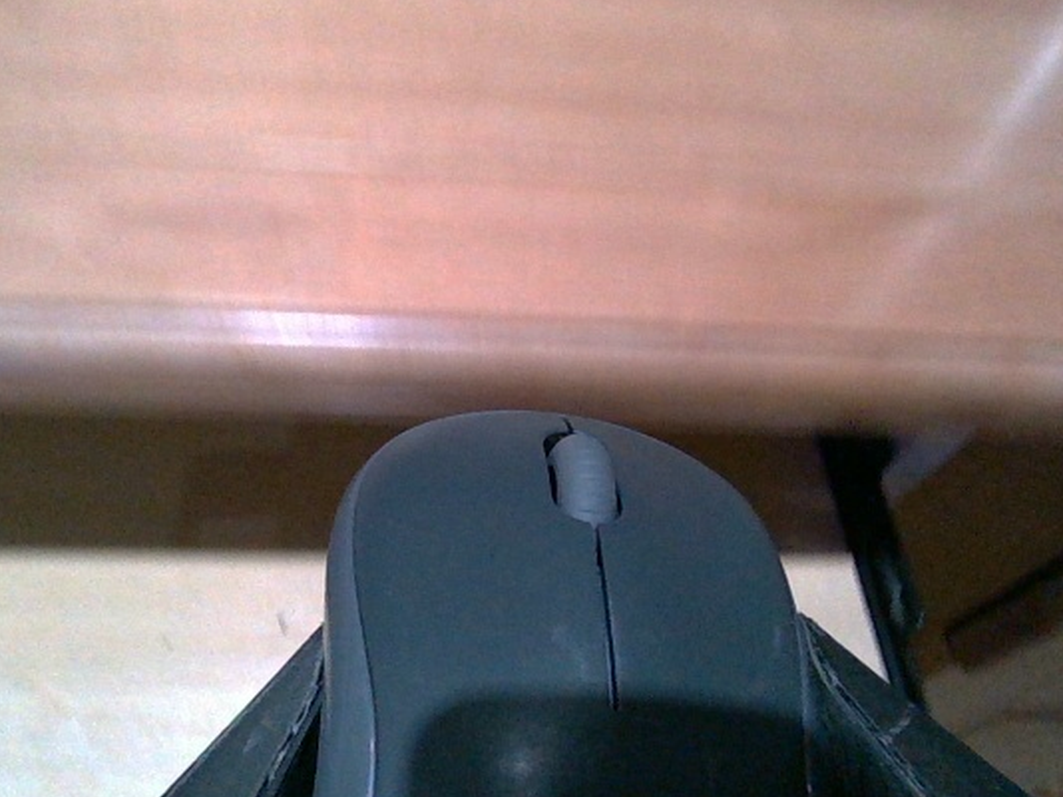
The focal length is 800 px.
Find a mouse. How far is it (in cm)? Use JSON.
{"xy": [562, 760], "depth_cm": 7.4}
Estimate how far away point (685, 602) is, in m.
0.087
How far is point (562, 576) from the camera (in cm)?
8.6
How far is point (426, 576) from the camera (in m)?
0.085
